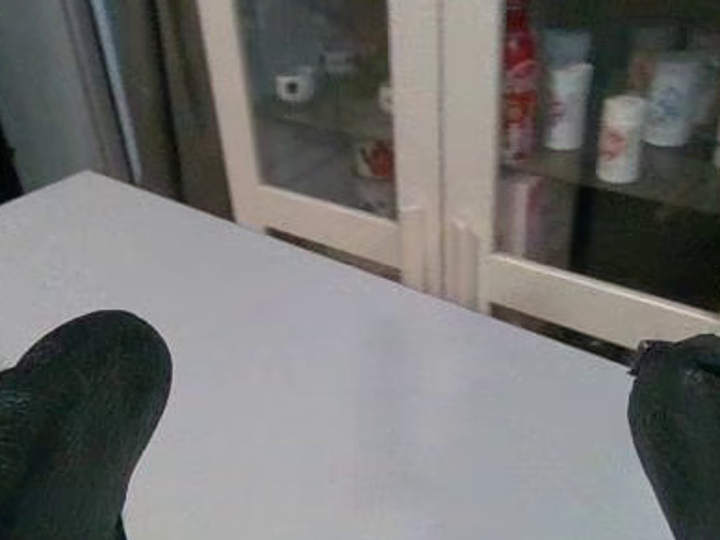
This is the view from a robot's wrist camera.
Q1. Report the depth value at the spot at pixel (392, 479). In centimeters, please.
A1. 26.1 centimeters

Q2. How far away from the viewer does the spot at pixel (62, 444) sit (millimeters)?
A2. 69 millimeters

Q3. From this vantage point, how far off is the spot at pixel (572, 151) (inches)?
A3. 31.0 inches

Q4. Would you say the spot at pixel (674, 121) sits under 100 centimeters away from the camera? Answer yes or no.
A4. yes

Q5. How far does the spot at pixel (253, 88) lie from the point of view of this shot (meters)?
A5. 0.947 meters

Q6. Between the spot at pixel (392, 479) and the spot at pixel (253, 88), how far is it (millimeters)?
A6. 763 millimeters

